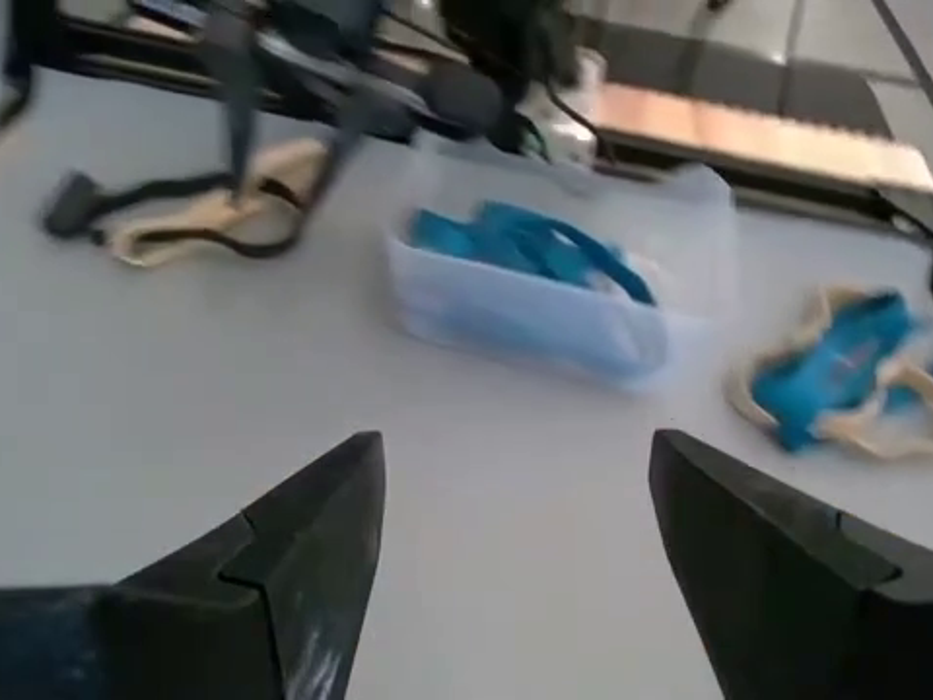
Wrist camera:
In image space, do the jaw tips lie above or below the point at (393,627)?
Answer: above
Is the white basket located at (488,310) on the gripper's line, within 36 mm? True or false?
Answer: false
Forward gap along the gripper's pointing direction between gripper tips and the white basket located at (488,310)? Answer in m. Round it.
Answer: 0.26
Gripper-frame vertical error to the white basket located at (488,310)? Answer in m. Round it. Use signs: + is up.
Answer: -0.05
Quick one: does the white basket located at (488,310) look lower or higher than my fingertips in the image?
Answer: higher
